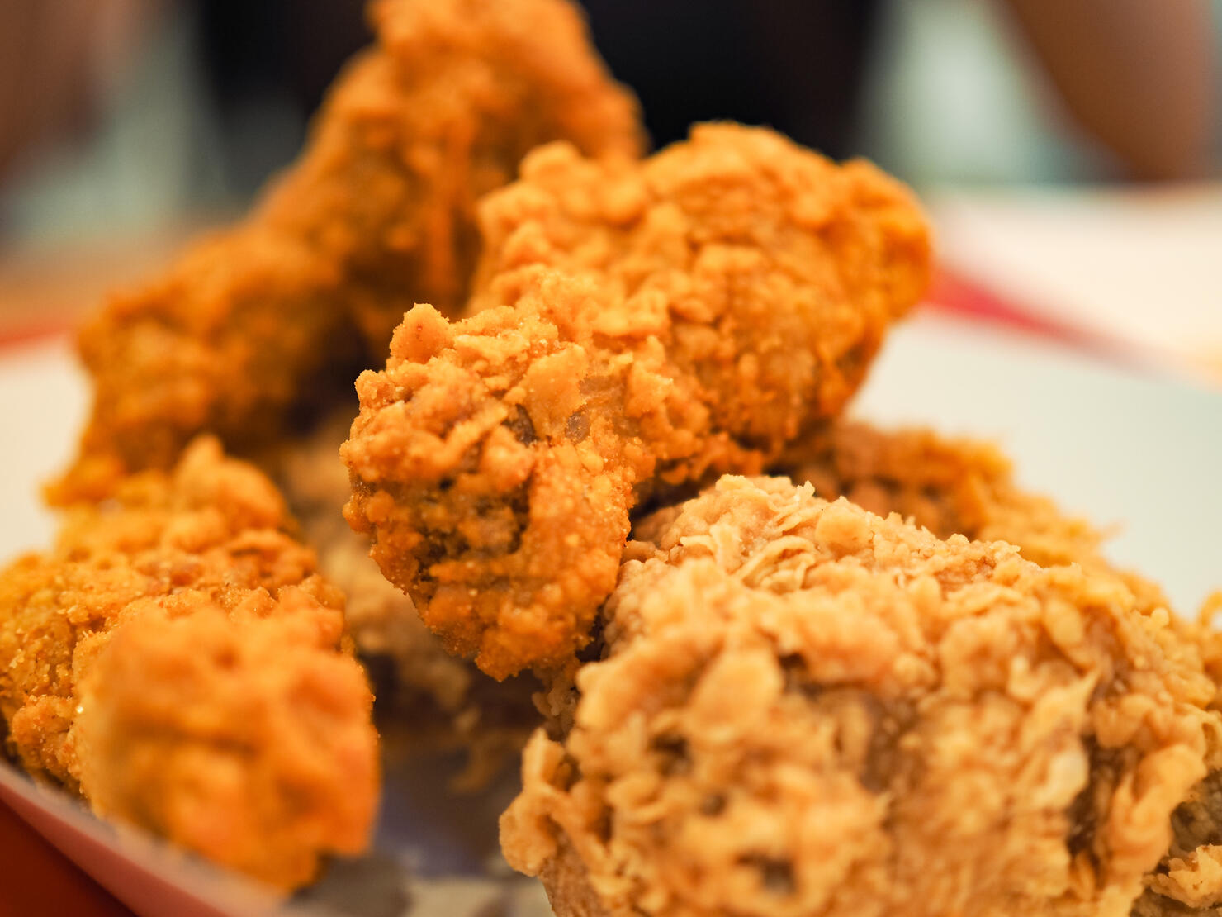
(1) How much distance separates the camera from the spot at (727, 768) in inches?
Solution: 5.9
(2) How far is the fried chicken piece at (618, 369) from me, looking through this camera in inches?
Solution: 7.2
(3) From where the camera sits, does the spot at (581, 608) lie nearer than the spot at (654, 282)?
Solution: Yes.
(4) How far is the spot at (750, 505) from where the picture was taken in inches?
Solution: 7.0
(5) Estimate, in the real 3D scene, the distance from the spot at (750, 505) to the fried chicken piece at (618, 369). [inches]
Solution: 0.9
